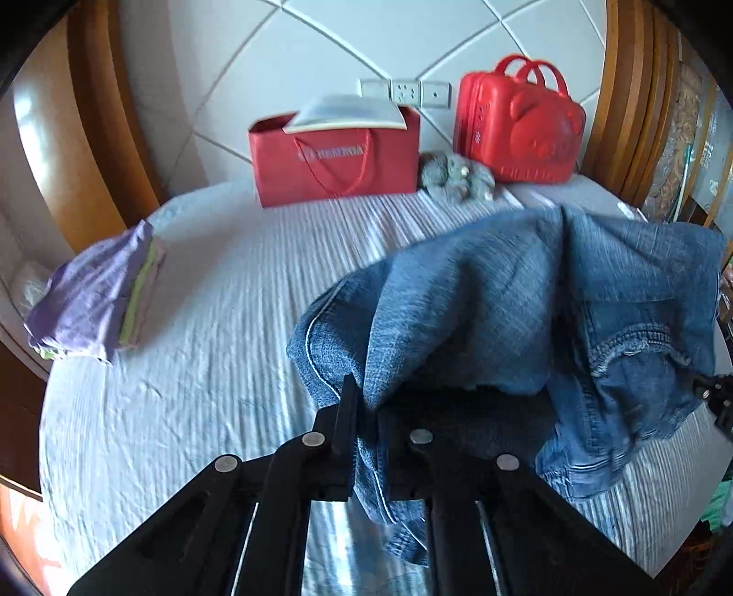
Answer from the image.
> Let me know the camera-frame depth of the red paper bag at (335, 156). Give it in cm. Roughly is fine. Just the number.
39
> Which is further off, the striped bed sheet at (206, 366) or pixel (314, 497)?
striped bed sheet at (206, 366)
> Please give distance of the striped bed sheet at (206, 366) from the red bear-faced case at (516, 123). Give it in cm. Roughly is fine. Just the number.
62
